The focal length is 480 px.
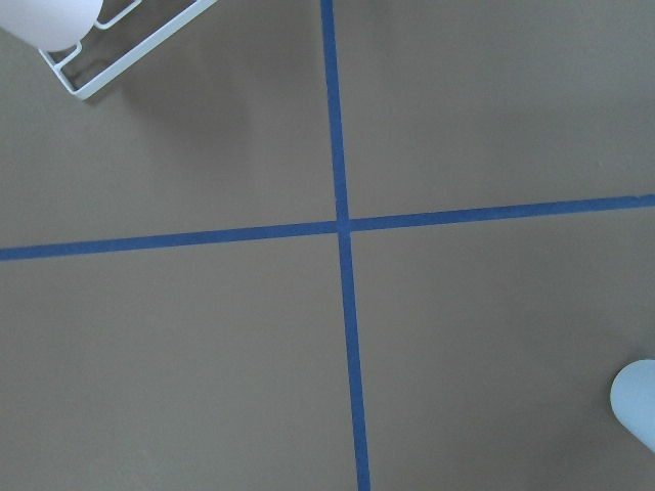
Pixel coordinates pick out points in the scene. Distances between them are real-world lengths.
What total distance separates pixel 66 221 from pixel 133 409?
16.8 centimetres

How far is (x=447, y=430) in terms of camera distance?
1.262ft

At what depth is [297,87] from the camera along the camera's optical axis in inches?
16.02

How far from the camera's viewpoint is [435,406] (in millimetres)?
386

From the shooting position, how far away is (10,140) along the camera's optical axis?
0.408m

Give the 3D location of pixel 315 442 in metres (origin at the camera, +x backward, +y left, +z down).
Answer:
(-0.387, 0.010, 0.158)

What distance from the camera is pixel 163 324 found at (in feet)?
1.298

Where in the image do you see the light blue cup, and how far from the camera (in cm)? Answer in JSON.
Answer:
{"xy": [638, 400], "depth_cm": 34.6}

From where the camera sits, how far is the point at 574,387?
38.5 cm

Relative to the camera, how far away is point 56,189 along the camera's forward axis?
405 mm

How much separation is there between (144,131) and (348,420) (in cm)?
29.7

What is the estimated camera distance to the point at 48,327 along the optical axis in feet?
1.305

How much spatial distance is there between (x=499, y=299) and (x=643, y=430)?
0.434ft

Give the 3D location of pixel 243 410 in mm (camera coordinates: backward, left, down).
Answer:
(-390, 69, 133)

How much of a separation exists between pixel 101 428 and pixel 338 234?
252mm
